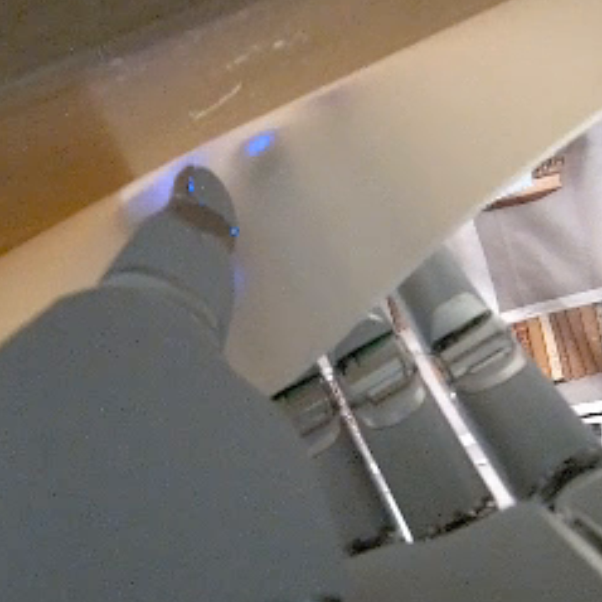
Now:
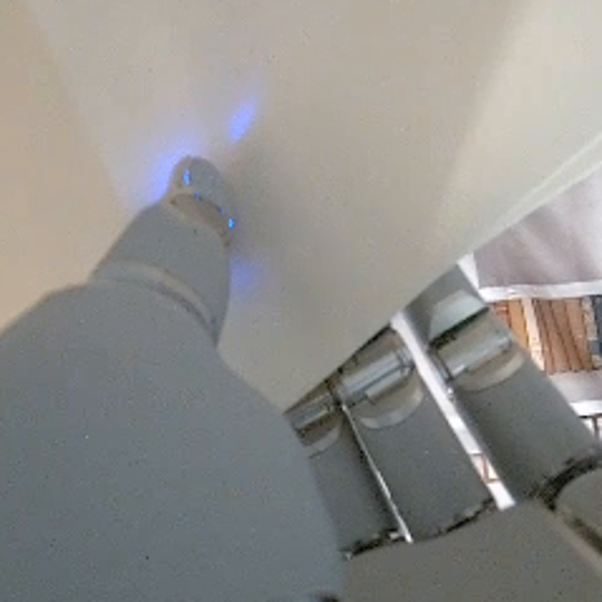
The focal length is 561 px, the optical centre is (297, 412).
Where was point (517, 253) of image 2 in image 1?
[533, 272]
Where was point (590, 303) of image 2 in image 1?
out of view
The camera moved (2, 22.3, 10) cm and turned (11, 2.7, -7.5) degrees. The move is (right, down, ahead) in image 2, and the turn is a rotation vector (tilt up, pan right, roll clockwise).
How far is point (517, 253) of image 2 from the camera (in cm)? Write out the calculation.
Same point in image 1: (533, 272)
Lens distortion: small, but non-square pixels can throw off triangulation
Depth ≈ 79.0 cm
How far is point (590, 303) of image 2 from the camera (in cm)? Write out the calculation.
Same point in image 1: out of view, so can't triangulate
Depth ≈ 79.2 cm
